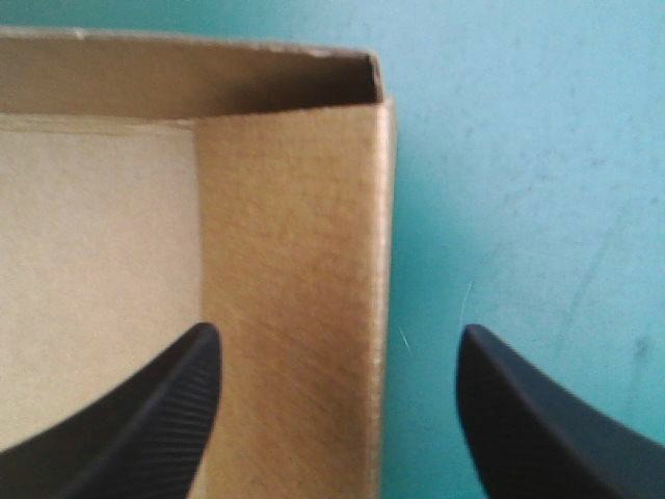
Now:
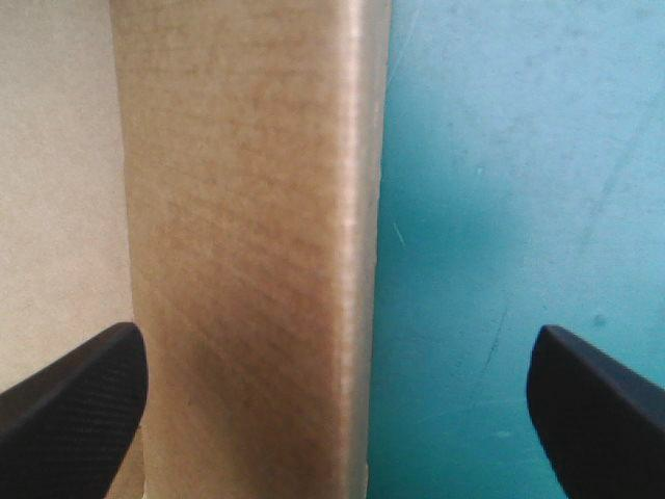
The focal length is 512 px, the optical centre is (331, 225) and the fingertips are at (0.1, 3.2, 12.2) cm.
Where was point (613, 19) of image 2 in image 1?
[572, 167]
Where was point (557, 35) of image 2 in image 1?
[529, 180]
